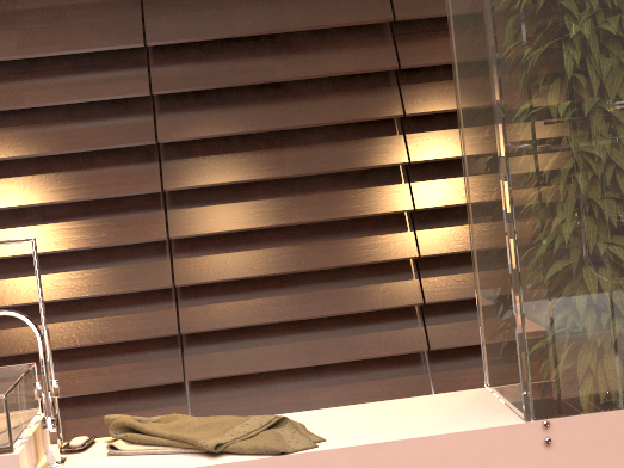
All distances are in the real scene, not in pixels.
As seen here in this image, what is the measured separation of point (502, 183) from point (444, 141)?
79.3 inches

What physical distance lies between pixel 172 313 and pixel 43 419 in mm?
1847

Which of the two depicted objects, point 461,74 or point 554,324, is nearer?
point 554,324

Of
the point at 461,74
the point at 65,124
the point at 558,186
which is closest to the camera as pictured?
the point at 558,186

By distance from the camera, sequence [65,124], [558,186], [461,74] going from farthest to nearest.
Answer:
[65,124] → [461,74] → [558,186]

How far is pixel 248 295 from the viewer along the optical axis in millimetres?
4251

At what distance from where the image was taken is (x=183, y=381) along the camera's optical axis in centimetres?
420

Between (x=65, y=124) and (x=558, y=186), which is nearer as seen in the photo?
(x=558, y=186)

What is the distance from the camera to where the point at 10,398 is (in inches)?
87.9

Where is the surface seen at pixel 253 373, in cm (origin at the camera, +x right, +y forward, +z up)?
(-23, 423, -55)

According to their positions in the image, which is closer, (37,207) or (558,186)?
(558,186)

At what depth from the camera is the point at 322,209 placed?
4.21 m

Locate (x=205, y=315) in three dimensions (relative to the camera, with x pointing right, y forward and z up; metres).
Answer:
(-0.42, 4.21, -0.32)

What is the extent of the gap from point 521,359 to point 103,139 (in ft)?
7.60

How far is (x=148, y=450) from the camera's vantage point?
238 centimetres

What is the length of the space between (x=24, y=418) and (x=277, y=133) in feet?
6.96

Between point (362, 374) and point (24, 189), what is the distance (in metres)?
1.53

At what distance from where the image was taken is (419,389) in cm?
429

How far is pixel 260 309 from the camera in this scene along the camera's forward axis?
422cm

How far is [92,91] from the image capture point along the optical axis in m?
4.10

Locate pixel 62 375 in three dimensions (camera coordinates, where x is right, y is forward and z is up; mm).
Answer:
(-983, 4195, -556)

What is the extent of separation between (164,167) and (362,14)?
0.99m

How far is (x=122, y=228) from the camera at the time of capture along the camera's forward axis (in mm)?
4161
